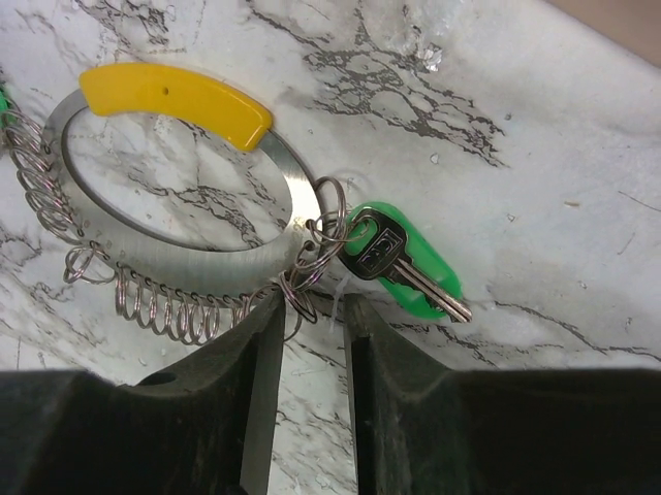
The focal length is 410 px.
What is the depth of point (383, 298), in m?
0.150
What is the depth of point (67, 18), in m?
0.155
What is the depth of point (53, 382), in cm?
3.4
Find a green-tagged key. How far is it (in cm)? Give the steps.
Position in the image: (388, 252)
Edge pixels: (350, 216), (454, 320)
Size in pixels = √((454 − 350)² + (320 − 216)²) = 147 px
Physical size ≈ 5.2 cm
Depth = focal length × physical size ÷ size in pixels = 410 × 5.2 ÷ 147 = 14.5 cm
